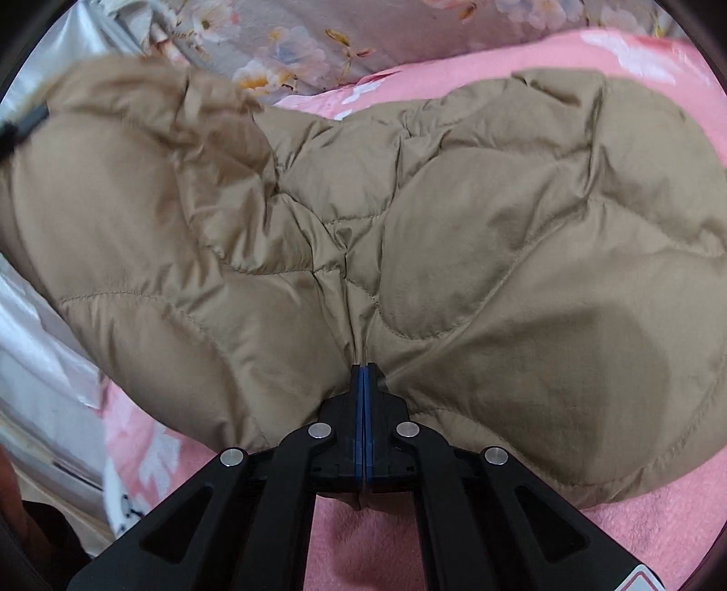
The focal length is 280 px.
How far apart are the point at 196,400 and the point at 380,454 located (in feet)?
0.208

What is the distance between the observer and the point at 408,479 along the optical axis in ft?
0.205

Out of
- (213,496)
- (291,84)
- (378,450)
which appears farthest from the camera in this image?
(291,84)

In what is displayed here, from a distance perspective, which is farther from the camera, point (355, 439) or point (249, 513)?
point (355, 439)

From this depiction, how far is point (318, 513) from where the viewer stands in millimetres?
118

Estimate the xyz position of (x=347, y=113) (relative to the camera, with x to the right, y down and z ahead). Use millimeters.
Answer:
(-35, -376, 459)

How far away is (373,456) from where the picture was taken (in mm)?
68

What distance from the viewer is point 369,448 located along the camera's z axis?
0.234 feet

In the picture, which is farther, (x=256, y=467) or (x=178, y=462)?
(x=178, y=462)

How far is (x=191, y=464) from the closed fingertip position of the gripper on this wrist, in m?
0.204

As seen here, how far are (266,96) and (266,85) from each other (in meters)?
0.036

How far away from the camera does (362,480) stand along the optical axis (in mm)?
64

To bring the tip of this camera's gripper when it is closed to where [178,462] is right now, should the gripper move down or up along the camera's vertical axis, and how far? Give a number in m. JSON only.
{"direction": "down", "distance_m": 0.122}

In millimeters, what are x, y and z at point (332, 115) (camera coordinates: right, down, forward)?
(-67, -390, 480)

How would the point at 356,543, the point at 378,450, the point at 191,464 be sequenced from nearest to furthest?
the point at 378,450
the point at 356,543
the point at 191,464

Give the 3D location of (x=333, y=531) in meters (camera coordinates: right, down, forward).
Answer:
(-0.016, 0.115, 0.108)

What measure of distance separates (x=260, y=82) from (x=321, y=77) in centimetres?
16.7

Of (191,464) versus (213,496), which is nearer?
(213,496)

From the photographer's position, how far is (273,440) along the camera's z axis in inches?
3.41

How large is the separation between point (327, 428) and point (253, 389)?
3.2 cm

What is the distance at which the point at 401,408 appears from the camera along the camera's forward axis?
88 mm

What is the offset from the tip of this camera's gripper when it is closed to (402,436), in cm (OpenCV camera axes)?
(1.0, 0.1, -5.6)

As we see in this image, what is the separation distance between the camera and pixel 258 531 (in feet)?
0.132

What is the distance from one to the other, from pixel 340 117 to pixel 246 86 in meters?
0.348

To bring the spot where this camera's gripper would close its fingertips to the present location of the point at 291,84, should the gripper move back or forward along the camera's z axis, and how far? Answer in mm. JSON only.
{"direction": "forward", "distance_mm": 421}

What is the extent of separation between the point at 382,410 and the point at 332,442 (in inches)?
0.83

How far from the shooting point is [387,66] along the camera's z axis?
479mm
